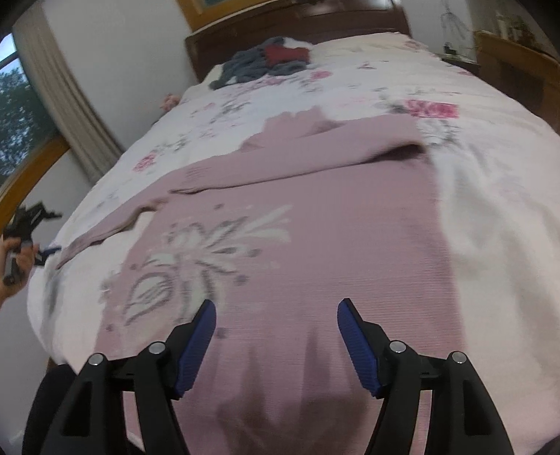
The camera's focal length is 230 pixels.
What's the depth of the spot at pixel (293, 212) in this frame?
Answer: 10.4 in
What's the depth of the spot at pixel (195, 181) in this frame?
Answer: 16.8 in
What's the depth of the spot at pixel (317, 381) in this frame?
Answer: 5.4 in
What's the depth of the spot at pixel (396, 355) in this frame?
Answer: 2.6 in
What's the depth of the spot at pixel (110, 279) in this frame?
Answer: 11.7 in
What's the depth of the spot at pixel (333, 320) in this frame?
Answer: 6.5 in
